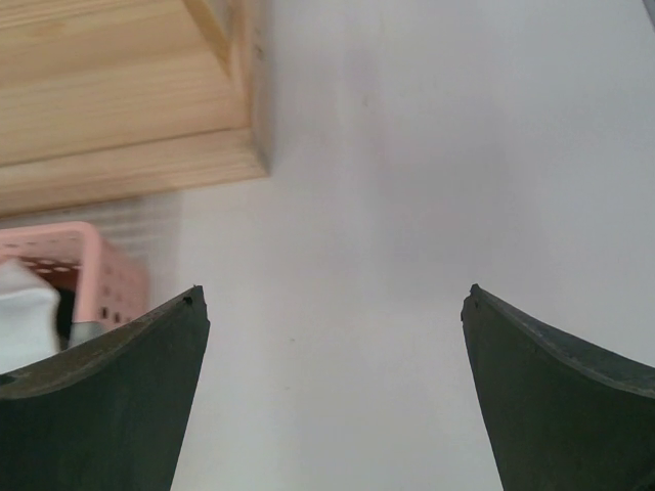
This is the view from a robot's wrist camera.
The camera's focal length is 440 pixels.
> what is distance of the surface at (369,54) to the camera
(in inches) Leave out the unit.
15.4
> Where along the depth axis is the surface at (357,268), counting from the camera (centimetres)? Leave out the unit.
32.6
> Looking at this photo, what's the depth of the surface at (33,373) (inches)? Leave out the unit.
3.1
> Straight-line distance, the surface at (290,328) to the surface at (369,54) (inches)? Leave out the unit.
9.9
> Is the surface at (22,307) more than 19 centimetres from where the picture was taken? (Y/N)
Y.
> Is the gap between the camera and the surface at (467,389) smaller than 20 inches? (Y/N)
Y.
